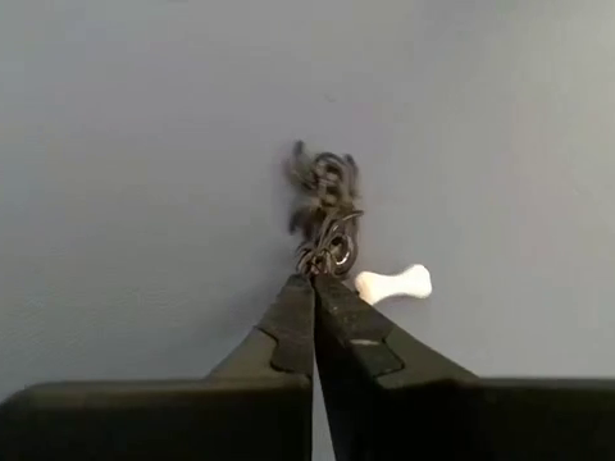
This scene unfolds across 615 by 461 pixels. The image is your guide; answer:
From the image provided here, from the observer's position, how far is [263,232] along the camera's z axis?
0.115 m

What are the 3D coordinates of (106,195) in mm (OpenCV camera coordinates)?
(-49, -9, 98)

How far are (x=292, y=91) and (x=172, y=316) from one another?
0.080m

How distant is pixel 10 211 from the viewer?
8.7 centimetres

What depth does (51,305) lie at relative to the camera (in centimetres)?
8.7

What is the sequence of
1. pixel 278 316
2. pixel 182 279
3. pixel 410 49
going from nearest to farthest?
pixel 278 316, pixel 182 279, pixel 410 49

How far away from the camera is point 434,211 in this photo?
0.148m

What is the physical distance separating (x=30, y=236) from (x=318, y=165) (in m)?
0.079

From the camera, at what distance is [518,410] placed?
0.035 meters

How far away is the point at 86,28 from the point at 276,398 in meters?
0.115

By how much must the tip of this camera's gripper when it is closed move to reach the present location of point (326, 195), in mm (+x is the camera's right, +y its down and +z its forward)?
(5, -29, 16)

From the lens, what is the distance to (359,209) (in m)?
0.133

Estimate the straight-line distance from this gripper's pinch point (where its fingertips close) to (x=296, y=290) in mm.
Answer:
17

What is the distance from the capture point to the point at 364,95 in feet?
0.485

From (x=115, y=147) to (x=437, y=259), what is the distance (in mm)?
105

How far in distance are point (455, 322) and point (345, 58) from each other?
0.319ft

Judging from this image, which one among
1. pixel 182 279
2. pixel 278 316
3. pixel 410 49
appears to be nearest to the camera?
pixel 278 316

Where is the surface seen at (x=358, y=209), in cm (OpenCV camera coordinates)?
(1.5, -0.7, 13.3)

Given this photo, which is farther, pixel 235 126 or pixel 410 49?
pixel 410 49

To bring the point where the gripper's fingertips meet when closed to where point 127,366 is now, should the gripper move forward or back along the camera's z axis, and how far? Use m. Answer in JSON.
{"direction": "back", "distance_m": 0.019}

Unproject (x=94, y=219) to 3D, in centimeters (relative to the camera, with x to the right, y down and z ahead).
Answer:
(-5.1, -0.3, 9.5)

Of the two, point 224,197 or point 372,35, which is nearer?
point 224,197

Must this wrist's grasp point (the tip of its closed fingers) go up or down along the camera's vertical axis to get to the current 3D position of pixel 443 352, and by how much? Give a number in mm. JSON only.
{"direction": "down", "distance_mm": 20}

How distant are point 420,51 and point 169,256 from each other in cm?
12.9

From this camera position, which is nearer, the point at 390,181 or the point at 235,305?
the point at 235,305

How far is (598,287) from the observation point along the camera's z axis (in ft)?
0.591

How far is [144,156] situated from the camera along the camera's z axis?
10.5 centimetres
